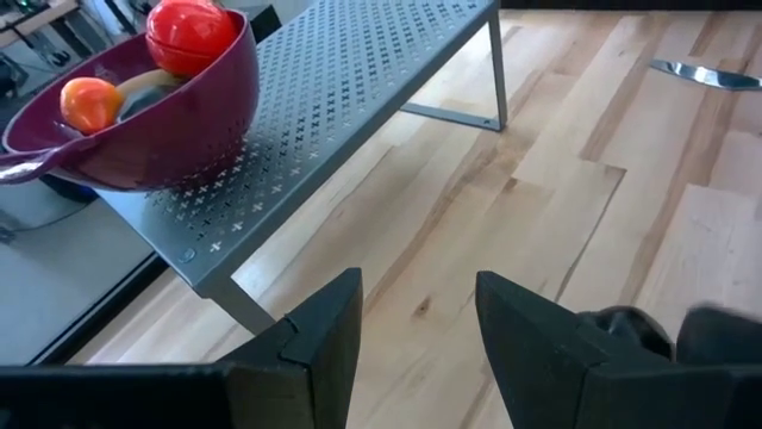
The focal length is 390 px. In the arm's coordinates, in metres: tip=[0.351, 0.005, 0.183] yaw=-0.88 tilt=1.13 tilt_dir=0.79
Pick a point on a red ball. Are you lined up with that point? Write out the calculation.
Red ball: pixel (191, 33)
Going straight down, the gripper lands: below the picture
Gap right in the picture ≈ -0.123 m
Gap up in the picture ≈ 0.177 m
Picture right, in the arm's axes = (cos(yaw), sin(yaw)) = (cos(-0.88), sin(-0.88)) = (0.637, -0.771)
Picture up, in the arm's axes = (-sin(yaw), cos(yaw)) = (0.771, 0.637)
Move = gap right * picture right + gap up * picture up = -0.123 * (0.637, -0.771) + 0.177 * (0.771, 0.637) = (0.058, 0.208) m
New position = tip + move = (0.351, 0.005) + (0.058, 0.208) = (0.409, 0.213) m
Length of the move = sqrt(0.058^2 + 0.208^2) = 0.216 m
Lined up (within 0.02 m)? 0.216 >= 0.02, so no
